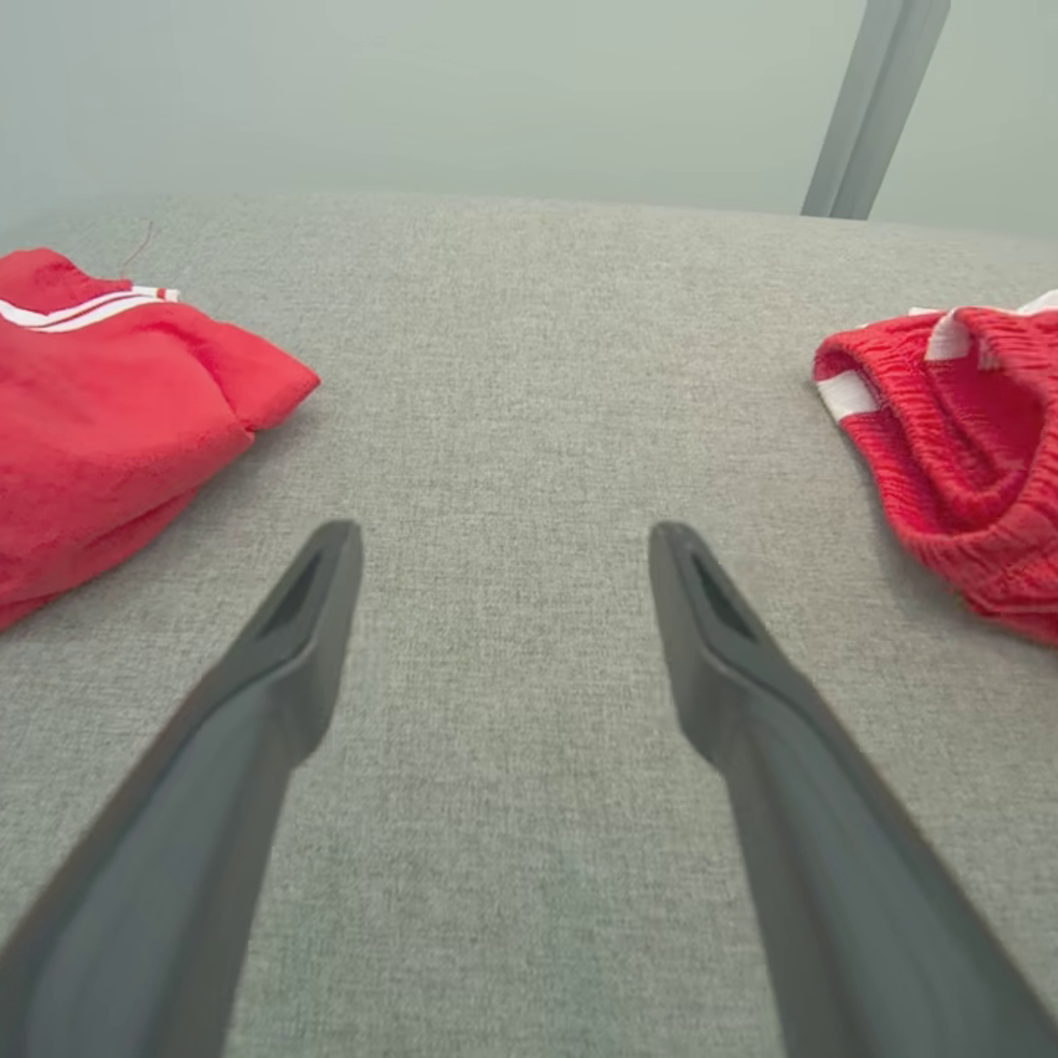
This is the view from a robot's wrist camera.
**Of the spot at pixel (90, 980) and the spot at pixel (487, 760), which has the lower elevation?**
spot at pixel (487, 760)

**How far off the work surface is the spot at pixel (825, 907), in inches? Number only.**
4.0

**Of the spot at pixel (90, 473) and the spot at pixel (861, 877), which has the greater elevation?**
spot at pixel (861, 877)

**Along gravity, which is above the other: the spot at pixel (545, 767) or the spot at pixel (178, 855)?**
spot at pixel (178, 855)

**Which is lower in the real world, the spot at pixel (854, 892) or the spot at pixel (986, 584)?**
spot at pixel (986, 584)

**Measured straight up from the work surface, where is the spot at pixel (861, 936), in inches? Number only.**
4.0

